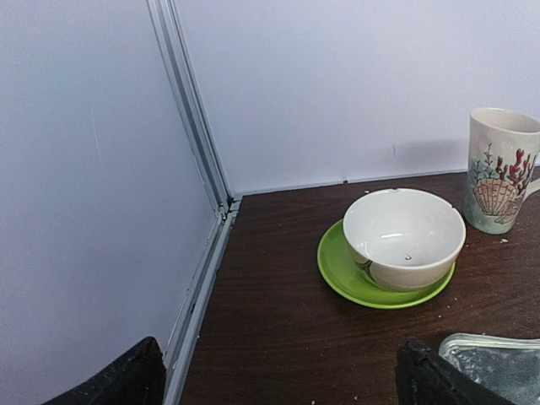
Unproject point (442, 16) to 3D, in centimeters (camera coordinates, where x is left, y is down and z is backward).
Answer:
(-24.9, -29.3, -30.9)

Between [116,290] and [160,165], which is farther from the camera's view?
[160,165]

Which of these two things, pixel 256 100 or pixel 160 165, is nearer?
pixel 160 165

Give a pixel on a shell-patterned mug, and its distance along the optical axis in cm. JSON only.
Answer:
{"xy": [502, 169], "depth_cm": 23.5}

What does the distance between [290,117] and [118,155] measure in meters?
0.269

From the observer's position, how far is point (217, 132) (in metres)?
0.456

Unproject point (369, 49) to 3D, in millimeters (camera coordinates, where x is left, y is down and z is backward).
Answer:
(-138, -239, -359)

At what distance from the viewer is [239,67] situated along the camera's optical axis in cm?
39.5

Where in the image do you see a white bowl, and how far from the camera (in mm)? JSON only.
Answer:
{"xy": [403, 238], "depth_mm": 290}

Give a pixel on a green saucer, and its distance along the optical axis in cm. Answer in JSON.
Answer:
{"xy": [337, 274], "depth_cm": 28.0}

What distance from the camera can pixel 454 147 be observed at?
42.3 cm

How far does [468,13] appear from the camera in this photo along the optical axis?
0.294 meters

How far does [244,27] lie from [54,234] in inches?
14.39

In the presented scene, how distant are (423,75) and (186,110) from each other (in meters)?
0.379

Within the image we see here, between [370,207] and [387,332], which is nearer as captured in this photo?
[387,332]

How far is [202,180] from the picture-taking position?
473 mm

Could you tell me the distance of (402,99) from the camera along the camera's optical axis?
0.395 metres

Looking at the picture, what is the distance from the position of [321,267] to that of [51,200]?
0.840ft

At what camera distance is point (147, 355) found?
0.269ft

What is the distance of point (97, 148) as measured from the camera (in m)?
0.231
